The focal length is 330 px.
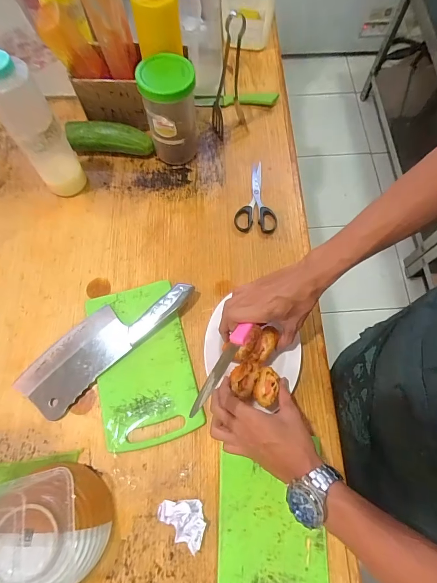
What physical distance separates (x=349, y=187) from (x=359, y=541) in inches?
62.52

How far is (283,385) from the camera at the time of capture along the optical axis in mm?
441

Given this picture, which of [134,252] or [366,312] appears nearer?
[134,252]

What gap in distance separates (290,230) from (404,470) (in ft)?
1.281

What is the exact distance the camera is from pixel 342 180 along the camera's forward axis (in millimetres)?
1630

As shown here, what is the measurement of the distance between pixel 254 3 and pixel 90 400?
0.792 metres

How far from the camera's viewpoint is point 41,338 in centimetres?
51.3

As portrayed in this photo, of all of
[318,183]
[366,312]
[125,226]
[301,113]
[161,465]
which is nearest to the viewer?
[161,465]

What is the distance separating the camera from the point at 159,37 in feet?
1.764

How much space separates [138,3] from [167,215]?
0.980 feet

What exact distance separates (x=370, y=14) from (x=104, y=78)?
5.921 ft

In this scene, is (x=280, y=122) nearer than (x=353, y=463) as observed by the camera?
No

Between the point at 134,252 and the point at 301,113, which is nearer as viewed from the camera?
the point at 134,252

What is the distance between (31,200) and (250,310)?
46.3 cm

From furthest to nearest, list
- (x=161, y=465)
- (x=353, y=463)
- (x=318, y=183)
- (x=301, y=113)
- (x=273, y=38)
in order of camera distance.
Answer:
1. (x=301, y=113)
2. (x=318, y=183)
3. (x=273, y=38)
4. (x=353, y=463)
5. (x=161, y=465)

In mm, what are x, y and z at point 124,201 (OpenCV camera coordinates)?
(-170, -163, 607)

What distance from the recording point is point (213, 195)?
2.020ft

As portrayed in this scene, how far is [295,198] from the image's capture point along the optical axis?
620 mm

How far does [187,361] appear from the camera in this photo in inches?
19.36

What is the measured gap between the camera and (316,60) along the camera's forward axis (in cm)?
187.6

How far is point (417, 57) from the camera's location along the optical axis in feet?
5.516

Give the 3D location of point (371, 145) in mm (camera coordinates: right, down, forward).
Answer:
(783, -744, 1681)

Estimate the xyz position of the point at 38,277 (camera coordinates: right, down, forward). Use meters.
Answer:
(-0.299, -0.023, 0.554)
